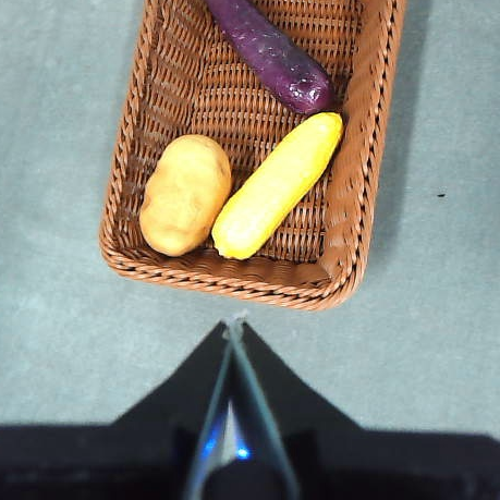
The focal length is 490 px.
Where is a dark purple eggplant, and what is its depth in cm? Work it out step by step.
Pixel: (265, 45)
Edge pixels: (247, 64), (281, 30)
Apparent span = sqrt((281 - 247)^2 + (64 - 30)^2) = 48 px
True span: about 3.5 cm
Depth = focal length * true span / apparent span = 490 * 3.5 / 48 = 35.7 cm
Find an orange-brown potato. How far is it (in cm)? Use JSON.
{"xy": [185, 194], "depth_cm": 34.7}
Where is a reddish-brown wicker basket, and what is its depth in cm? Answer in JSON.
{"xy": [369, 141], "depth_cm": 33.1}
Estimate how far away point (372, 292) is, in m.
0.376
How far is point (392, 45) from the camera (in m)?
0.342
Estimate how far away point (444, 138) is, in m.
0.382
